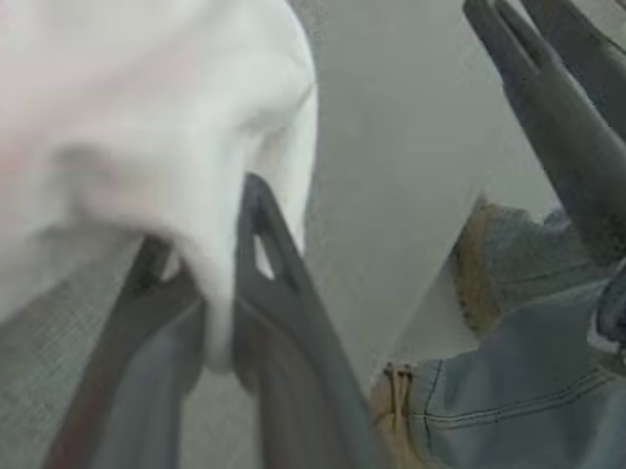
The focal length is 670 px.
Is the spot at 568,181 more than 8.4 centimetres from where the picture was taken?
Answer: Yes.
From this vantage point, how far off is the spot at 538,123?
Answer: Roughly 18.3 centimetres.
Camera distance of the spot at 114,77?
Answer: Roughly 8.8 centimetres.
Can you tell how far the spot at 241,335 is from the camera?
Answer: Roughly 8.1 centimetres.
